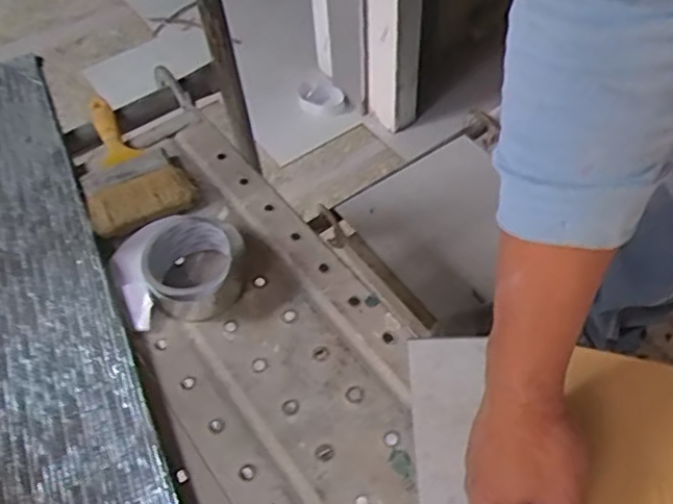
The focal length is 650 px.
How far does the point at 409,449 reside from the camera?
0.515 meters

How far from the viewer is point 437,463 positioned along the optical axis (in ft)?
1.647

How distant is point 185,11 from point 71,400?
1.818m

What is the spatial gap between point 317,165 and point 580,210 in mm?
1482

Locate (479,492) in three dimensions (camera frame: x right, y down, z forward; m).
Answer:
(0.092, 0.154, 0.415)

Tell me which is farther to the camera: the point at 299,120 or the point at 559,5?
the point at 299,120

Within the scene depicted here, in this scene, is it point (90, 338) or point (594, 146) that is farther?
point (90, 338)

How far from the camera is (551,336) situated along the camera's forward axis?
38.5 centimetres

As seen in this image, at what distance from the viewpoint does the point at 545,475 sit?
395 millimetres

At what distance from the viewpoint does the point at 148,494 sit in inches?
19.24

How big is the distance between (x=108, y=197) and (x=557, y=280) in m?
0.457

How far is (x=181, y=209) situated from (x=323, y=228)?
0.491m

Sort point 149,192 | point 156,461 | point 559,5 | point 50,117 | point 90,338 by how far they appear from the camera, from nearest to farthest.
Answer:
point 559,5 → point 156,461 → point 90,338 → point 149,192 → point 50,117

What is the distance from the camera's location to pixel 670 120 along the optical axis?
32.9 cm

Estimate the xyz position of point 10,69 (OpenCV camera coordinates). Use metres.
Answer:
(-0.378, -0.212, 0.751)

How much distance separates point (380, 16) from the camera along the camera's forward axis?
1.667 metres

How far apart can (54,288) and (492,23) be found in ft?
6.175

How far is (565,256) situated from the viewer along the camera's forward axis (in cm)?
36.9

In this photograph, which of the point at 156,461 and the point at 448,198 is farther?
the point at 448,198

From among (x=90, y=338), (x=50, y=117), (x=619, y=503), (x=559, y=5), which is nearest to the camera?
(x=559, y=5)

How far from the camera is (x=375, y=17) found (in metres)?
1.680

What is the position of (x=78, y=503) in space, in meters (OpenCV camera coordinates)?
(-0.194, 0.189, 0.486)

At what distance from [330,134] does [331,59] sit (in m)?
0.247
